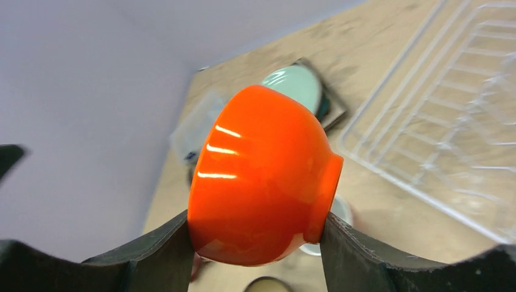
### Can you tell how far the orange bowl is from the camera, in millimeters? A rough figure will do.
Looks like 112mm.

### How wide is the orange bowl where the fingers would close on it, in millimeters? A rough figure will do.
Approximately 64mm.

